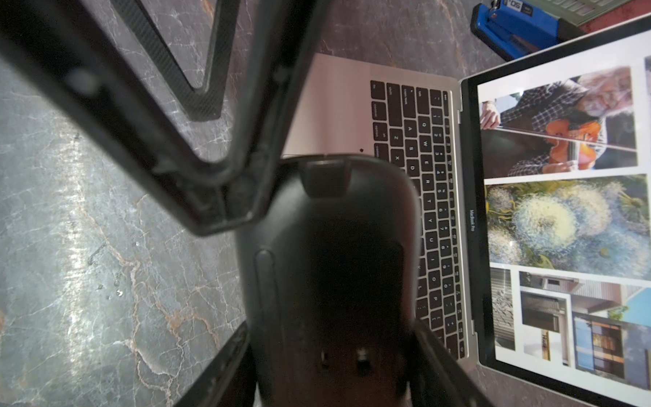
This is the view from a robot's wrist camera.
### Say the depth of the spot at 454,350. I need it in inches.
10

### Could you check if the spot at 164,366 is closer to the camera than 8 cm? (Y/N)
N

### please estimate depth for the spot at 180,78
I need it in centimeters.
12

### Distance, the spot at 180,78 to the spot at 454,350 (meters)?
0.33

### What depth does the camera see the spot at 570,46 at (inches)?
8

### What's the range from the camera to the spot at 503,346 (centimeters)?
26

